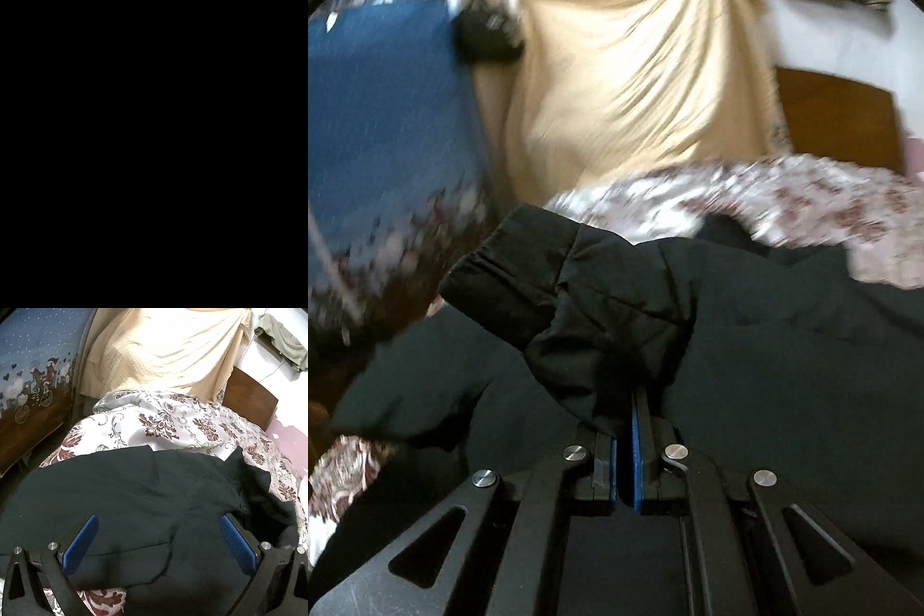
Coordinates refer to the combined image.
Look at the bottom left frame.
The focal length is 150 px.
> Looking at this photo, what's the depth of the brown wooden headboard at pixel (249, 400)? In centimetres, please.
125.9
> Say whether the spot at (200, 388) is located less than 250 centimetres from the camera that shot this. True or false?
True
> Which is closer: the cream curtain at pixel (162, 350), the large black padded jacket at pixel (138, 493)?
large black padded jacket
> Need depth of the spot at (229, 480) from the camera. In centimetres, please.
32.6
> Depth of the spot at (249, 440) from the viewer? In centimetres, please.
80.2
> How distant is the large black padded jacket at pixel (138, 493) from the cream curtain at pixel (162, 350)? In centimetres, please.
103.9
